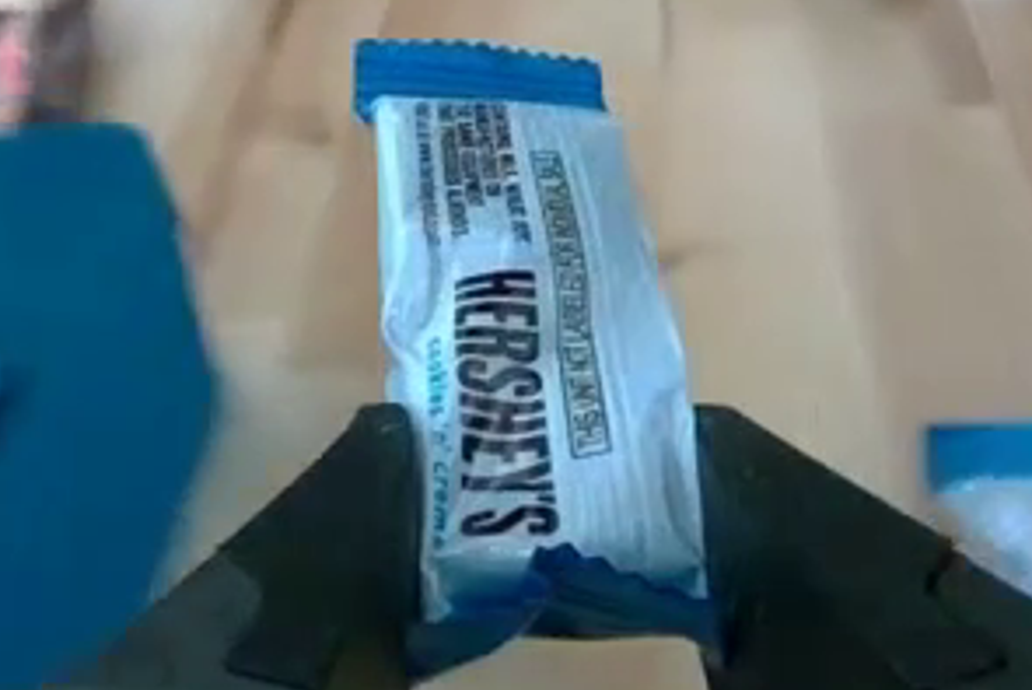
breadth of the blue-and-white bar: 0.028 m
